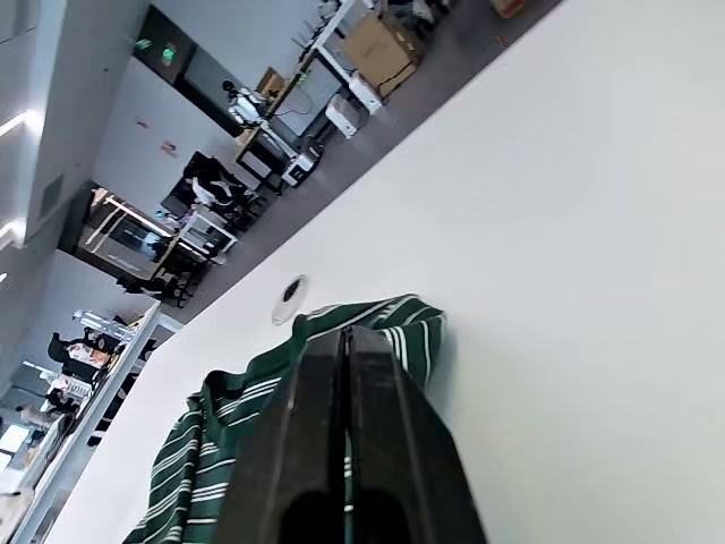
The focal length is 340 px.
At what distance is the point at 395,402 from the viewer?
6.4cm

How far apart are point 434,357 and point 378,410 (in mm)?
112

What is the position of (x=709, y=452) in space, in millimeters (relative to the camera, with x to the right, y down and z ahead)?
(95, 42, 91)

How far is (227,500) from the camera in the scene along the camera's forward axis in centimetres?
5.6

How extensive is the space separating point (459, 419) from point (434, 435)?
107 millimetres

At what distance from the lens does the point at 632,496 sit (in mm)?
97

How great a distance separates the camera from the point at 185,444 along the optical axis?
30.1 centimetres

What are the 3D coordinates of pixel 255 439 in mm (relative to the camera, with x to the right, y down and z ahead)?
(-19, 26, 64)

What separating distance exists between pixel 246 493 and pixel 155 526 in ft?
0.908

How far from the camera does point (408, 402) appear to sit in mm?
65

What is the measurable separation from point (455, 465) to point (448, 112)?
36.4cm

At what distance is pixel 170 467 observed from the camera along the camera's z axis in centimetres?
29.6

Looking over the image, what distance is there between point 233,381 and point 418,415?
0.294m

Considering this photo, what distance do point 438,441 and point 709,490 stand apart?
8.4 cm

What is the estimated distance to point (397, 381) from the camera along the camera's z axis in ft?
0.224

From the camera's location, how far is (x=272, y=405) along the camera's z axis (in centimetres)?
6.7

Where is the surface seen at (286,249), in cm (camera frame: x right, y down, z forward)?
(-10.6, -6.6, 48.9)

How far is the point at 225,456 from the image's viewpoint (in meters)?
0.257
